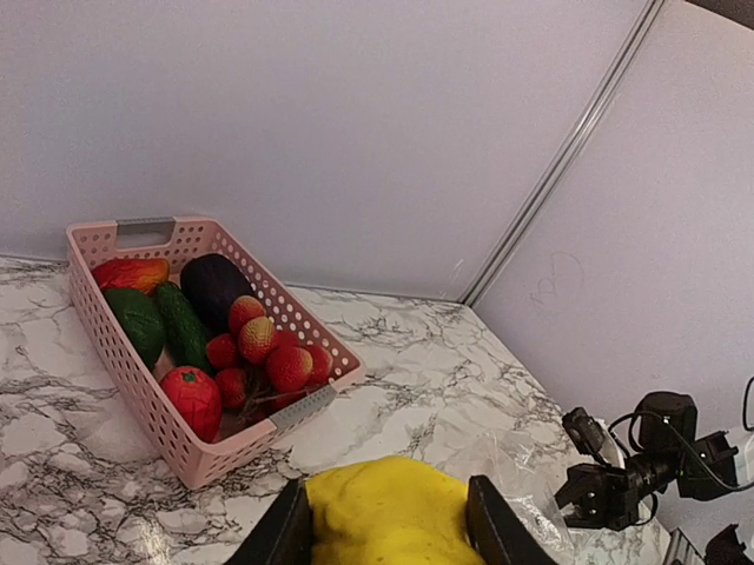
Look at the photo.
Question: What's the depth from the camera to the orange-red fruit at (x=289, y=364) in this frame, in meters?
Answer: 0.302 m.

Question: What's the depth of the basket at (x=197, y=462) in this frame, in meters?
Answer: 0.241 m.

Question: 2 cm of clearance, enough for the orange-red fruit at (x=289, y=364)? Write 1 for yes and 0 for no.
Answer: 0

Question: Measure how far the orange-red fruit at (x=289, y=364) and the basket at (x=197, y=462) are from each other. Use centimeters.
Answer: 10.4 cm.

